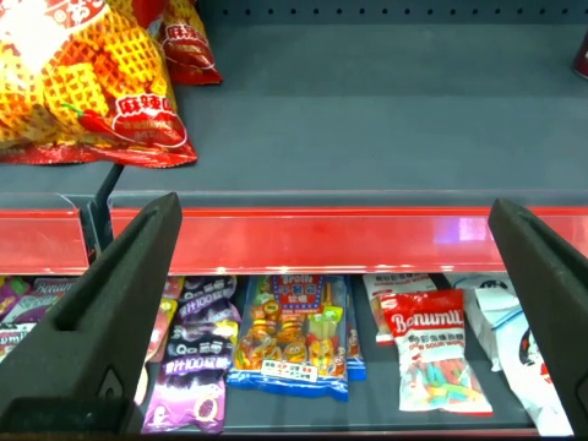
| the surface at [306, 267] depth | 253 millimeters |
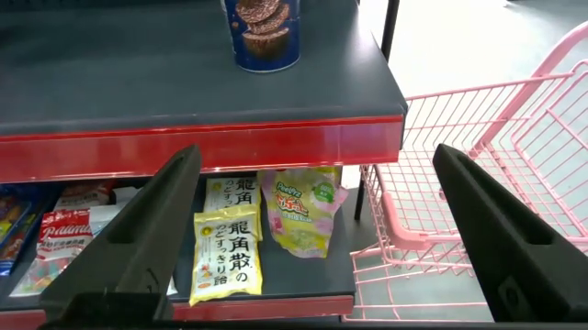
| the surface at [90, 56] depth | 332 millimeters |
